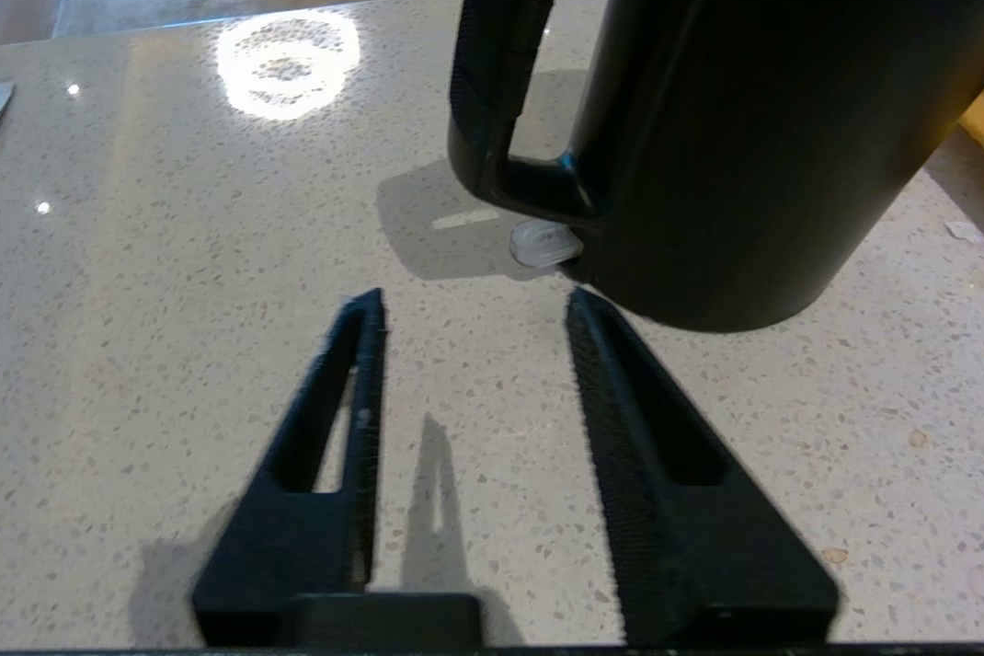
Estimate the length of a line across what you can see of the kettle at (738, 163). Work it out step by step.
True size ~ 15.9 cm
Edge pixels: (450, 163), (923, 163)
Size in pixels = 923 - 450 = 473 px
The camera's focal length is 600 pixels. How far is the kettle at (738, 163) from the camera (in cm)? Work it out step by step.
Depth = focal length * true size / size in pixels = 600 * 15.9 / 473 = 20.2 cm
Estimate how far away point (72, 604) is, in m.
0.216
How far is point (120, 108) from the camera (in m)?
0.349
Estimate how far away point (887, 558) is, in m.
0.215
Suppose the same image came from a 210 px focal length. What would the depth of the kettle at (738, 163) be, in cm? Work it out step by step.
Depth = focal length * true size / size in pixels = 210 * 15.9 / 473 = 7.1 cm
